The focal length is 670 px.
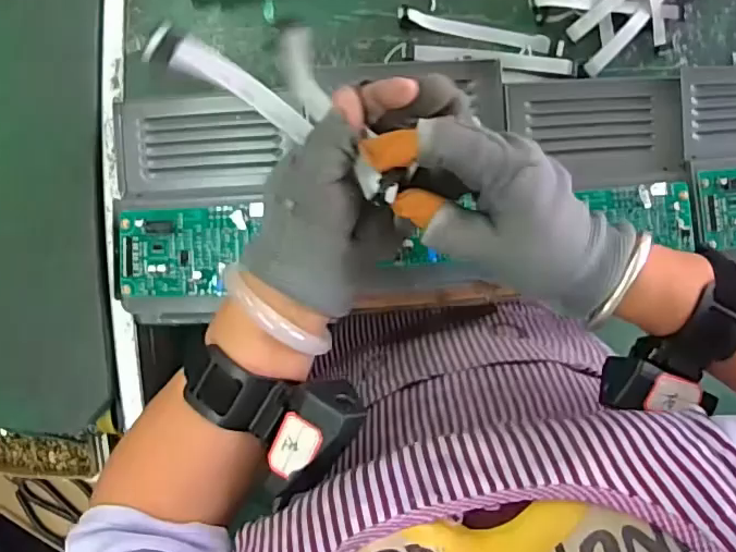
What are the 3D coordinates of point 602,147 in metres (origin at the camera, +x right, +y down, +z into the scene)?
(0.190, -0.099, 0.511)

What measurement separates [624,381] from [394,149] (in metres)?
0.17

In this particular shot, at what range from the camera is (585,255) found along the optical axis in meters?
0.31

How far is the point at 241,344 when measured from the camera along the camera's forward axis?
338 millimetres

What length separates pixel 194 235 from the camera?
1.590 ft

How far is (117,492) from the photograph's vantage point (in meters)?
0.34

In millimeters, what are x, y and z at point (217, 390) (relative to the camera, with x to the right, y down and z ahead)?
(-77, 61, 338)

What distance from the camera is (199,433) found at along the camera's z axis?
34.3 cm

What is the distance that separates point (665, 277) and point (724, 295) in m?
0.04

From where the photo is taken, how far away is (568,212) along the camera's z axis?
0.31 metres

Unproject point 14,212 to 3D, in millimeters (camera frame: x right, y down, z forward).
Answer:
(-325, -47, 555)

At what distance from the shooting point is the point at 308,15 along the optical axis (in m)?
0.55

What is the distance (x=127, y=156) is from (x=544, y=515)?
1.337 feet

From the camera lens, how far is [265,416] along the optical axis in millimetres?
346

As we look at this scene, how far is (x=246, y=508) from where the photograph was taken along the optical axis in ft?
1.19
